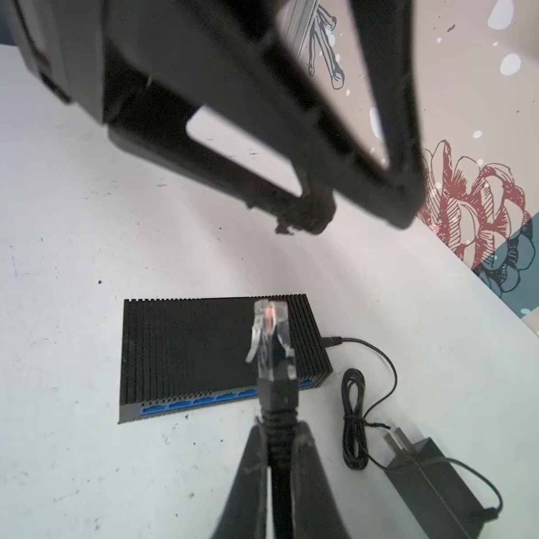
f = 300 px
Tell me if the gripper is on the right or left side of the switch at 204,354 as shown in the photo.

Right.

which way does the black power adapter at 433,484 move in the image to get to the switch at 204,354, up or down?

Up.

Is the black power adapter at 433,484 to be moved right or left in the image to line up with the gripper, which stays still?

Left.

